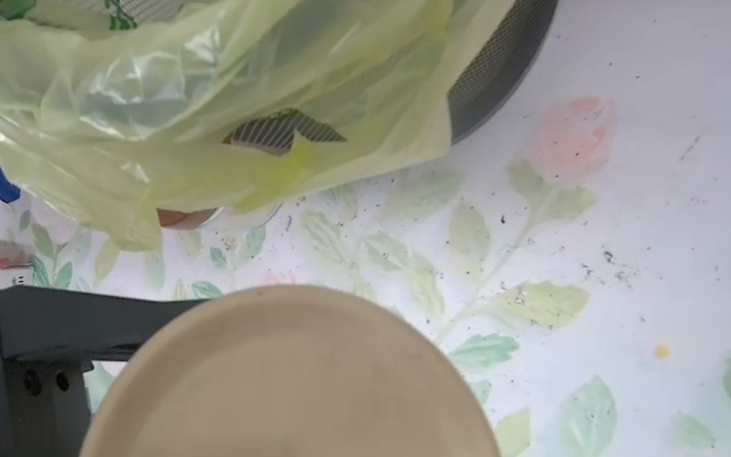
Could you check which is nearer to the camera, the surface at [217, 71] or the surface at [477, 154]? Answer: Looks like the surface at [217, 71].
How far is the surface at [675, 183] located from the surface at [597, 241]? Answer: I get 4.6 cm.
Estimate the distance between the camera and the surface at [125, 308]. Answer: About 13.9 cm.
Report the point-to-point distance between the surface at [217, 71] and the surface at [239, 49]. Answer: 0.6 cm or so.
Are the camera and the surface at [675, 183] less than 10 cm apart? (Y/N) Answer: N
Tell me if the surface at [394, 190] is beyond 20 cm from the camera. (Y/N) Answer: Y
